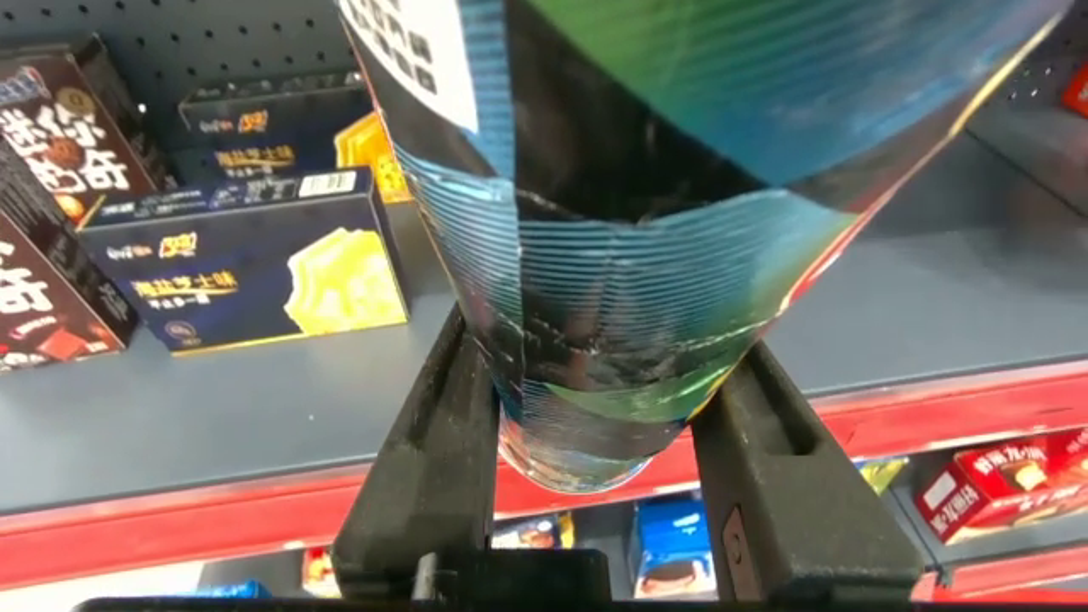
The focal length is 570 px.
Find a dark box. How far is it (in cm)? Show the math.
Location: (250, 262)
Opposite edges: (114, 280), (392, 241)
Size in the image = √((392 − 114)² + (280 − 241)²) = 281 px
True size ≈ 15.7 cm
Depth = focal length × true size / size in the image = 570 × 15.7 / 281 = 31.8 cm
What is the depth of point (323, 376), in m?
0.350
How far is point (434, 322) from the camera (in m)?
0.380
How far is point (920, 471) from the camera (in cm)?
67.3
